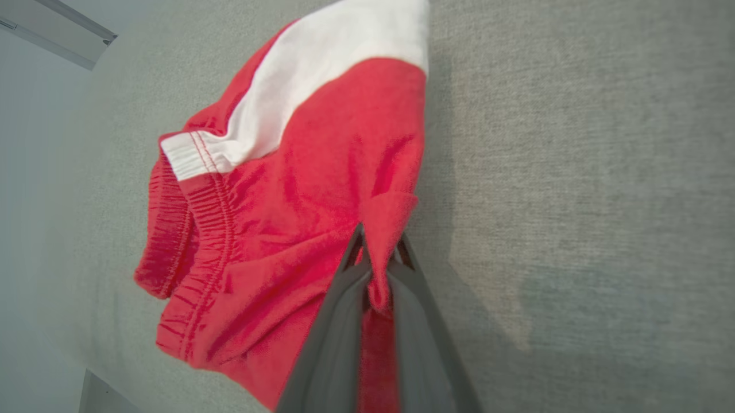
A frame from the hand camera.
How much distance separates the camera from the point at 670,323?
8.6 cm.
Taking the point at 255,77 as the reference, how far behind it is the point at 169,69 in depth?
10.5 cm.
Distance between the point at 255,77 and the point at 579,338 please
19.0 cm.
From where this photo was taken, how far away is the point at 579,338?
9.6 cm.
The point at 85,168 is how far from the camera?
31.9 cm.
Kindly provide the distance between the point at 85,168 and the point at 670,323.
49.4 cm.
